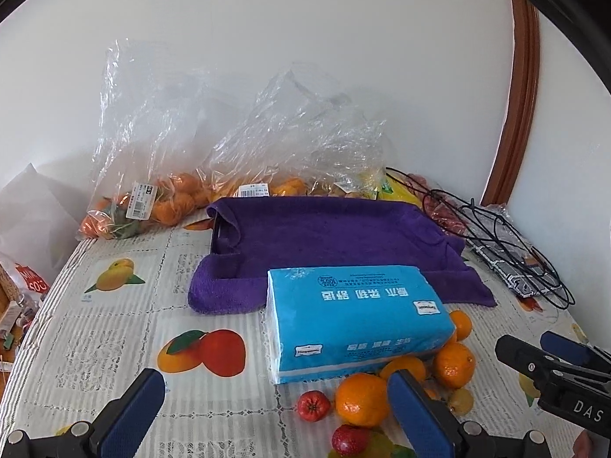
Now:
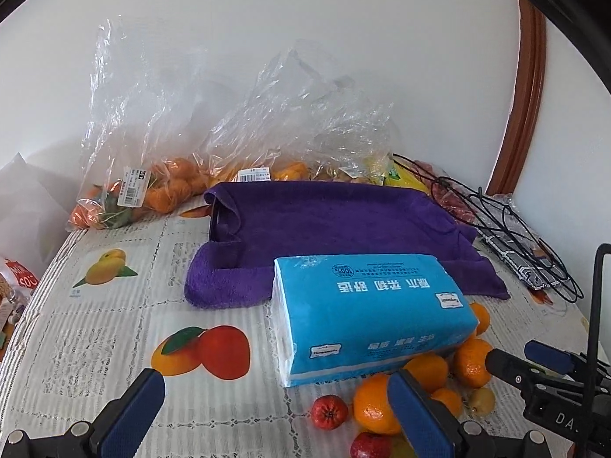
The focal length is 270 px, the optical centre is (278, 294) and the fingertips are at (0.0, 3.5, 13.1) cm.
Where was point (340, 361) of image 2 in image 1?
[323, 361]
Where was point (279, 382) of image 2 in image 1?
[270, 379]
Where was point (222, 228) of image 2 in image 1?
[223, 241]
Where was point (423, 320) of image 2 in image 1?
[400, 325]
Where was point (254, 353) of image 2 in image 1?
[249, 354]
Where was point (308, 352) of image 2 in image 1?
[294, 351]
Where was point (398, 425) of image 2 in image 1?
[374, 419]
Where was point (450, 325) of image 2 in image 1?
[427, 330]
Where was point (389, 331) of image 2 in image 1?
[367, 335]
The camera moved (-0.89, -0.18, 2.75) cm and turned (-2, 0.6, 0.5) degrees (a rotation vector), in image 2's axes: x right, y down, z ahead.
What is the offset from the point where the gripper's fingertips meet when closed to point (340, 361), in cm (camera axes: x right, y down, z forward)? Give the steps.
Same point in image 1: (323, 361)
Lens distortion: small
Without the rotation = (323, 361) rotated by (2, -0.6, -0.5) degrees = (320, 351)
Shift in x = 320 - 340 = -20 px
Pixels from centre = 320 - 278 = 42 px
Depth = (focal length · move right - pixels from centre · move ahead) / shift = (270 · (-0.89) - 42 · 2.75) / (-20) = (-240.3 - 115.5) / (-20) = -355.8 / (-20) = 17.8 cm
Right of the camera ≈ 4.3 cm
Down from the camera ≈ 4.6 cm
Offset = (right, down, depth) - fingertips = (4.3, 4.6, 17.8) - (0.0, 3.5, 13.1) = (4.3, 1.1, 4.7) cm
Between the fingers? no
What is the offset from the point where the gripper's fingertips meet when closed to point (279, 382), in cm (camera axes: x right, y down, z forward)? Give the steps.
Same point in image 1: (270, 379)
Lens distortion: too large to triangulate
Depth ≈ 19.6 cm
Right of the camera ≈ 0.1 cm
Down from the camera ≈ 6.7 cm
Offset = (right, down, depth) - fingertips = (0.1, 6.7, 19.6) - (0.0, 3.5, 13.1) = (0.1, 3.2, 6.5) cm
Between the fingers? no
